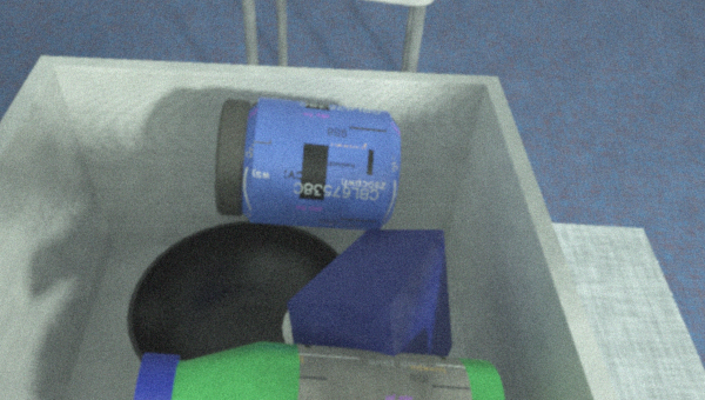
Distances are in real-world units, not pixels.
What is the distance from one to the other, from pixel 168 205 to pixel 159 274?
2.56 inches

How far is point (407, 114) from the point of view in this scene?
42.8 cm

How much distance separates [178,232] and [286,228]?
9.8cm

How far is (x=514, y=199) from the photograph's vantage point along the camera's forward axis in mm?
348

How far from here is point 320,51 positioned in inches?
79.22

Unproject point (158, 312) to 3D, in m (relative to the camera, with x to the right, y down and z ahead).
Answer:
(-0.137, 0.079, 0.431)

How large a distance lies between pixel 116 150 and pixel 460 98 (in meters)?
0.245

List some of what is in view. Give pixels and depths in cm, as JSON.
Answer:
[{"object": "jar", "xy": [307, 164], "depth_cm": 33.2}]

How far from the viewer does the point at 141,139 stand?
436mm

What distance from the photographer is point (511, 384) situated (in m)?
0.343

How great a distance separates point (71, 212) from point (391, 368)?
0.278 meters

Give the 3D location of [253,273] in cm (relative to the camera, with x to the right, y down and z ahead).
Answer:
(-7.8, 5.8, 47.7)

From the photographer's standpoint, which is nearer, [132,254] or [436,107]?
[436,107]

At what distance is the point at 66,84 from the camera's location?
1.327ft

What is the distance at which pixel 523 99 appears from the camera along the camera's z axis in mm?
1883

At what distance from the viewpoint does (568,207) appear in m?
1.526

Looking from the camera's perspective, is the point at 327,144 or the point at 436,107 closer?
the point at 327,144

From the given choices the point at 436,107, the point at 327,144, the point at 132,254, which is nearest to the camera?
the point at 327,144
